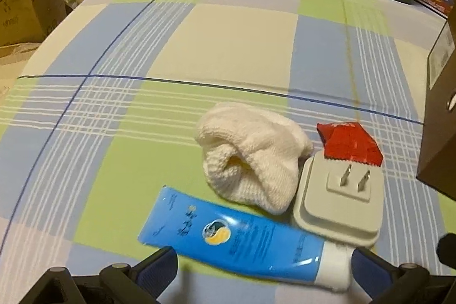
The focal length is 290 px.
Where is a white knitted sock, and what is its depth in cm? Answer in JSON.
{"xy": [253, 162], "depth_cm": 16.8}
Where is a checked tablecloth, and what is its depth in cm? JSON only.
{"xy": [234, 51], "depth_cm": 29.3}
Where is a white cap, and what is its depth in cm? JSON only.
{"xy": [335, 266], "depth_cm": 16.0}
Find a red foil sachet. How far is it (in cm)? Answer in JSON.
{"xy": [350, 145], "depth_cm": 20.1}
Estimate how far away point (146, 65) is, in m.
0.269
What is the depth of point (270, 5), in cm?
35.7
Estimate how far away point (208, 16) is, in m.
0.327
